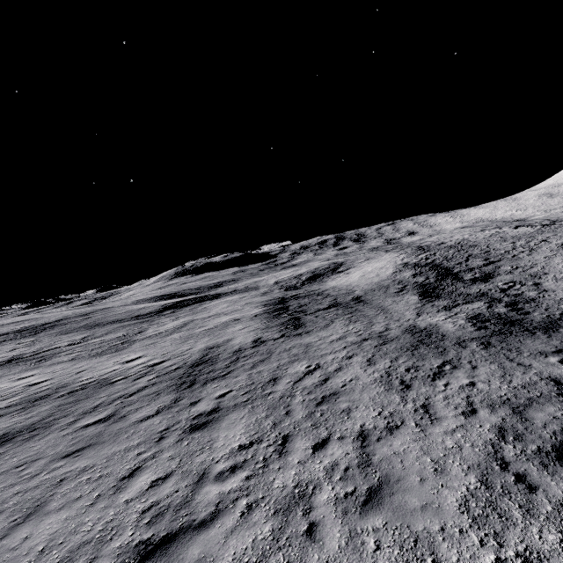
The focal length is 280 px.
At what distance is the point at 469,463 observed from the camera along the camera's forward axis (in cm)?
599

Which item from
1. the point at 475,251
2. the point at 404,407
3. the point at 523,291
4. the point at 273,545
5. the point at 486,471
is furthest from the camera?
the point at 475,251

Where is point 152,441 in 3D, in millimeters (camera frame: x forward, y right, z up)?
(8930, -4088, -5065)

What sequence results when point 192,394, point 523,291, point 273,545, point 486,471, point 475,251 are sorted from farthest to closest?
1. point 475,251
2. point 523,291
3. point 192,394
4. point 486,471
5. point 273,545

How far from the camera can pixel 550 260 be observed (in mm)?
26828

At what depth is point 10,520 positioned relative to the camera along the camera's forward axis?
659 cm

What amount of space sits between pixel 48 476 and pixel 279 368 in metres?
8.43

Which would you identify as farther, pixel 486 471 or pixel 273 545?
pixel 486 471

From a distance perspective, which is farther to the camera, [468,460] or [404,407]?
[404,407]

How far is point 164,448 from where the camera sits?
27.7 feet

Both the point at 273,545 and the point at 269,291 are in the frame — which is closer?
the point at 273,545

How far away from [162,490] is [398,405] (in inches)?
266

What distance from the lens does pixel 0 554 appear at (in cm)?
568

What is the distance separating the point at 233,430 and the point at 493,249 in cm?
4027

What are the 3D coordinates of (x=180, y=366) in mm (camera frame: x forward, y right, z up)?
(15906, -5691, -4797)

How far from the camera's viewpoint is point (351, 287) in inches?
1289

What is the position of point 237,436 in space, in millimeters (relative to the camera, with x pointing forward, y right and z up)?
(8367, -1294, -4615)

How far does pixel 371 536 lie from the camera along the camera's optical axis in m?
4.81

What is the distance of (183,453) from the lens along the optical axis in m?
8.02

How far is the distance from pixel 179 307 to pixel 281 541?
40.0m

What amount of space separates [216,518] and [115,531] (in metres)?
2.11

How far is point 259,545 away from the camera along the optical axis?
4969mm

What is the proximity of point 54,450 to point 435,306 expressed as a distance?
2181 centimetres
